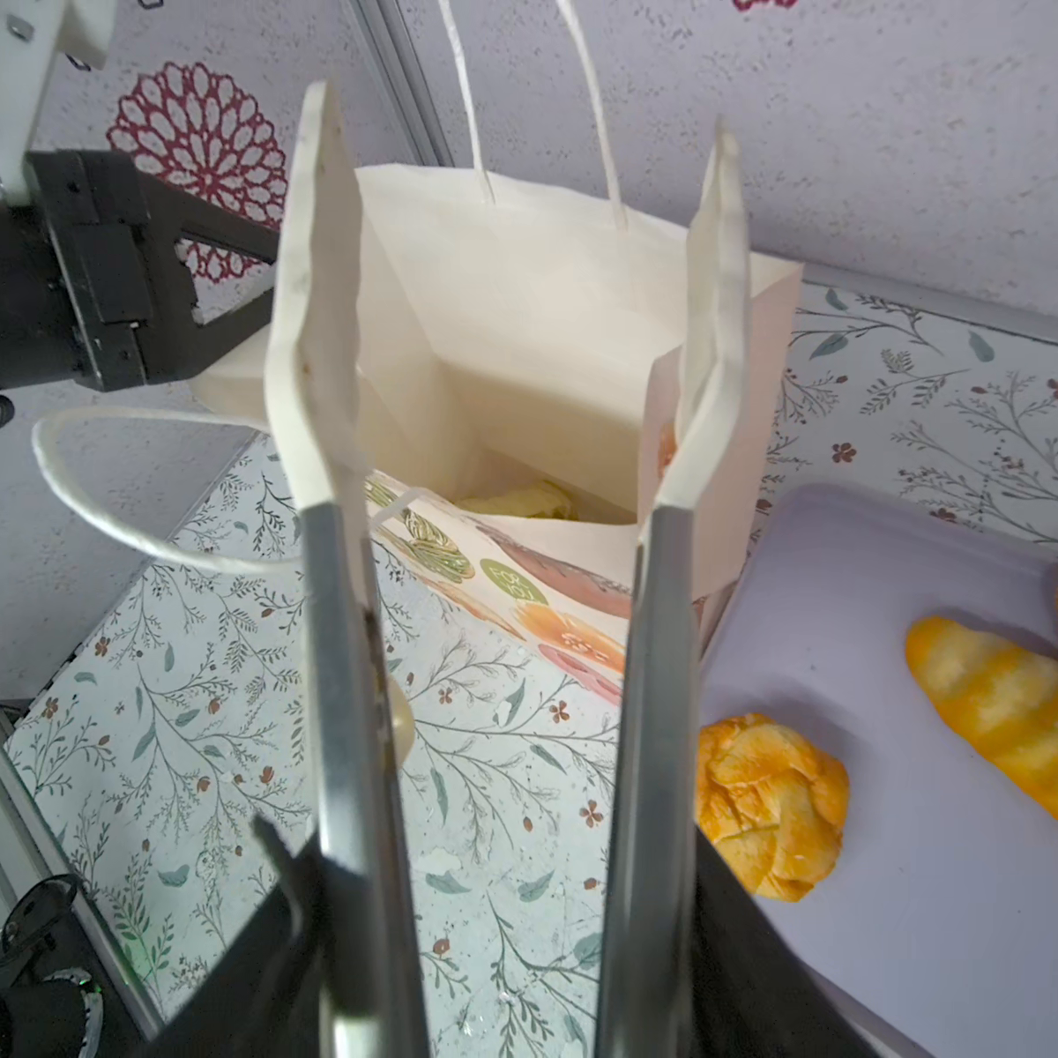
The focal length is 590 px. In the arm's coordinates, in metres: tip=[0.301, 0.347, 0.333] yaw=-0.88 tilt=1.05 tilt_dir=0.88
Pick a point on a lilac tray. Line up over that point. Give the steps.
Lilac tray: at (1019, 942)
Going straight down, the gripper lands at: (670, 892)
Error right in the image: about 0.166 m
Error up in the image: about -0.023 m
Image right, in the arm's axes = (cos(yaw), sin(yaw)) = (cos(-0.88), sin(-0.88)) = (0.637, -0.771)
Image up, in the arm's axes = (-sin(yaw), cos(yaw)) = (0.771, 0.637)
Move = error right * image right + error up * image up = 0.166 * (0.637, -0.771) + (-0.023) * (0.771, 0.637) = (0.088, -0.143) m
Goal = tip + move = (0.301, 0.347) + (0.088, -0.143) = (0.389, 0.204) m
Distance to move = sqrt(0.088^2 + (-0.143)^2) = 0.168 m
Lined up already (within 0.02 m)? 0.168 >= 0.02, so no
